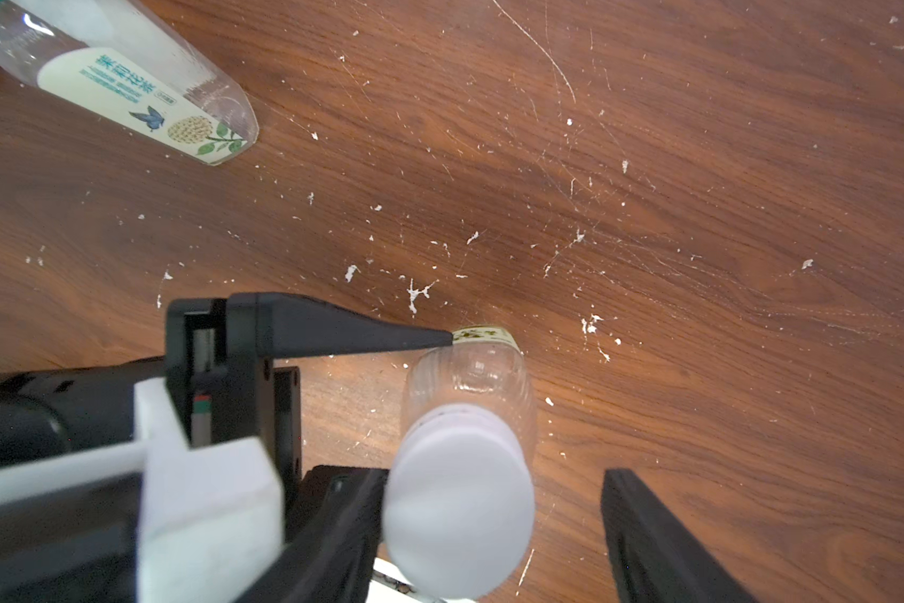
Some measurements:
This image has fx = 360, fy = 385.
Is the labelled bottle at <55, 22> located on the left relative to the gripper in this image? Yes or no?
yes
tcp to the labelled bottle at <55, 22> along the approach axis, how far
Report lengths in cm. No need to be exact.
roughly 15 cm
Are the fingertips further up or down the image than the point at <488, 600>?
up
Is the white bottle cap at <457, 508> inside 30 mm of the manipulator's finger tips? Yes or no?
yes
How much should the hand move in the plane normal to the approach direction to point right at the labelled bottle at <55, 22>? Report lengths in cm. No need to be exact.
left: 21 cm, up: 12 cm
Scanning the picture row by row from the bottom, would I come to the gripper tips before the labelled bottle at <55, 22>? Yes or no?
yes
